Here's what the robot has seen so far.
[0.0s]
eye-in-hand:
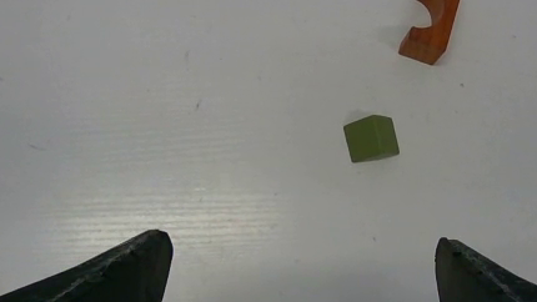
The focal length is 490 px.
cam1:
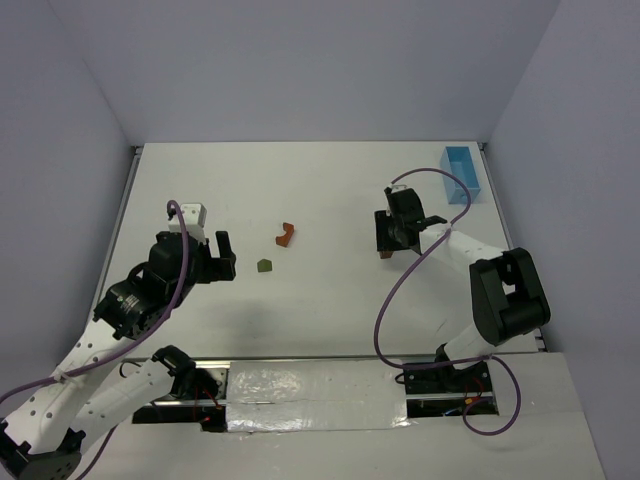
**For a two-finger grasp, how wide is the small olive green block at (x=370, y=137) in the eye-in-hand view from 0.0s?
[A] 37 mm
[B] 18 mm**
[A]

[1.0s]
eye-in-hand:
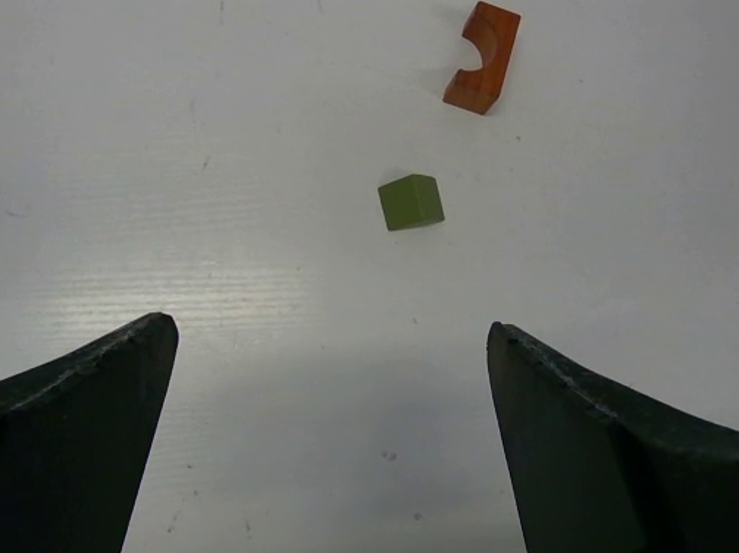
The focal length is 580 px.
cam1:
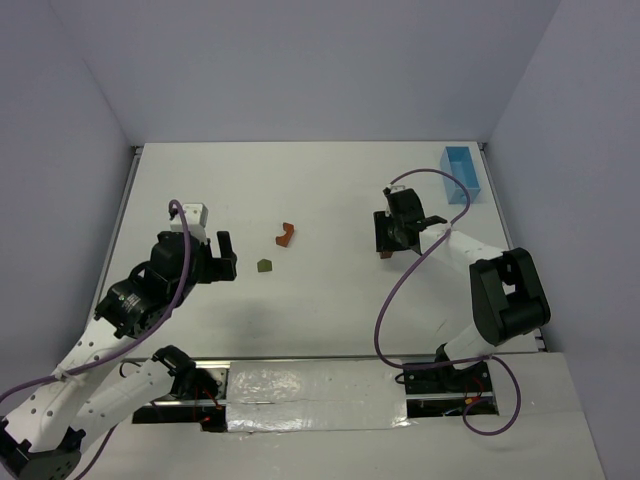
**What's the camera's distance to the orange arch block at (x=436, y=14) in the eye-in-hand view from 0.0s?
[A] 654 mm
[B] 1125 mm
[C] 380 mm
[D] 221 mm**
[C]

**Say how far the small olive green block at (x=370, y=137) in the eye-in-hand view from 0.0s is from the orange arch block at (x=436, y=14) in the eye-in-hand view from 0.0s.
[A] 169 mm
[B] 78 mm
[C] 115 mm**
[C]

